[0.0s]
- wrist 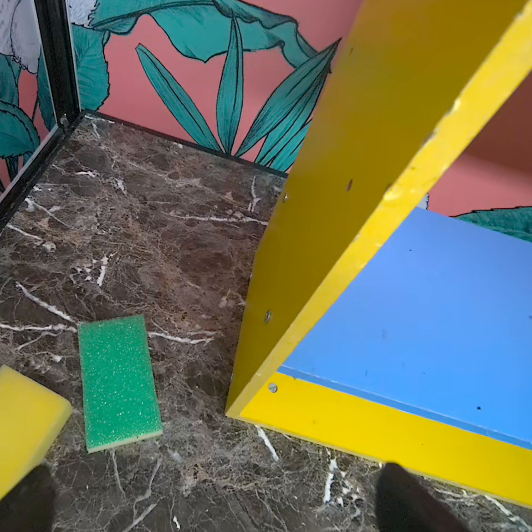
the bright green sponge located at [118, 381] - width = 6.7 cm
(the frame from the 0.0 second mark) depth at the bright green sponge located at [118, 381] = 36.3 cm
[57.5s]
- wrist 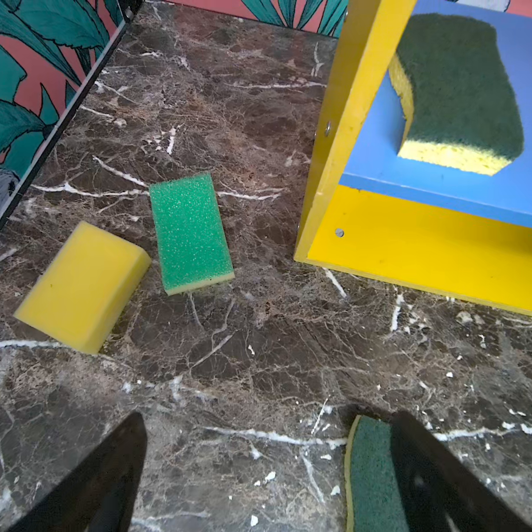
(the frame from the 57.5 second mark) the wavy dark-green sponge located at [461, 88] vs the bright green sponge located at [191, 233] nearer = the wavy dark-green sponge
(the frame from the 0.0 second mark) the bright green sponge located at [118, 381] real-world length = 11.5 cm
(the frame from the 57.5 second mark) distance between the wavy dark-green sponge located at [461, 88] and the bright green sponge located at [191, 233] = 24.5 cm
